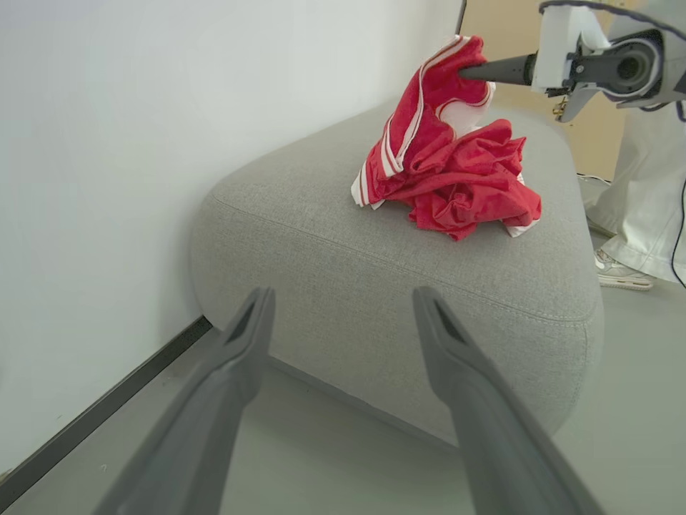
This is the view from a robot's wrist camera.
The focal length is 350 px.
Compute the depth of the surface at (486, 429) in camera coordinates. Reply in plain English. It's roughly 2.4 inches from the lens.
Point to any clothing, then give the depth in inches. (459, 178), 13.6 inches
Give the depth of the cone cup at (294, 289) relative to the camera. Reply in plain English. The camera can't see the cone cup from here.
